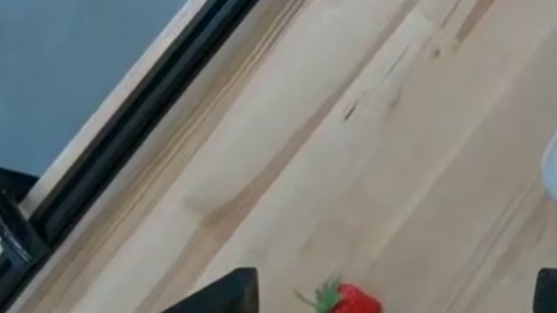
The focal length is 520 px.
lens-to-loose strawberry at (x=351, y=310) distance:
31.1 cm
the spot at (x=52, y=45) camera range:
147.4 cm
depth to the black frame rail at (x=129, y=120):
38.7 cm
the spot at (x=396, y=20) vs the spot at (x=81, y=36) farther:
the spot at (x=81, y=36)
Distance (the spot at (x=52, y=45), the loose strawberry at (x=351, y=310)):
136.7 cm
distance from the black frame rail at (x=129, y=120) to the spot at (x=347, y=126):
15.2 cm
